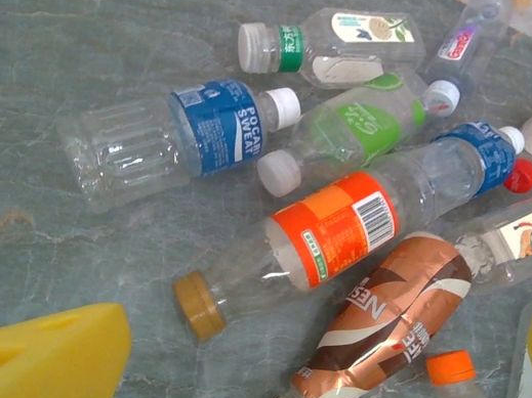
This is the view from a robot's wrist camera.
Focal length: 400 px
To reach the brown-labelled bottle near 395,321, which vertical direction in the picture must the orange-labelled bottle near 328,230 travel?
Down.

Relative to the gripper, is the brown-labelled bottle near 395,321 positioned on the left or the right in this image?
Right.

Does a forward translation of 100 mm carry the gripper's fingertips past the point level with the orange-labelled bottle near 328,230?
Nope.

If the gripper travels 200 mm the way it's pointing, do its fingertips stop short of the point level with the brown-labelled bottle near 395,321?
Nope.

